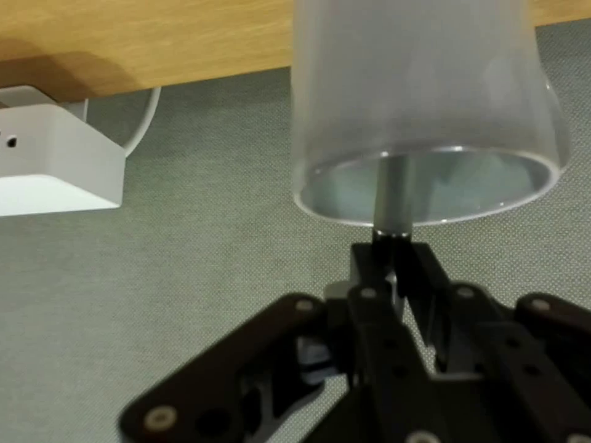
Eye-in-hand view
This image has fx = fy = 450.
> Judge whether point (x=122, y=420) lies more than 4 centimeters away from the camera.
Yes.
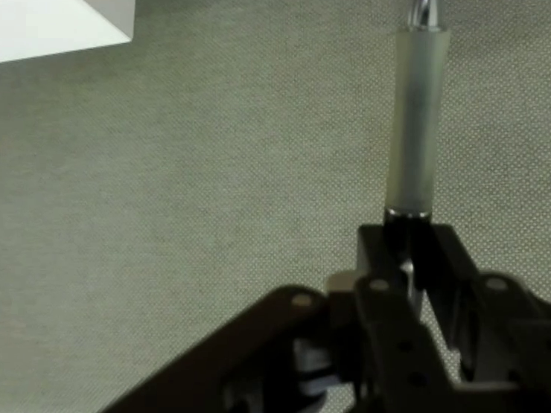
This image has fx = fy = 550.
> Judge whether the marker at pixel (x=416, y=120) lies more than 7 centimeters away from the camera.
Yes.
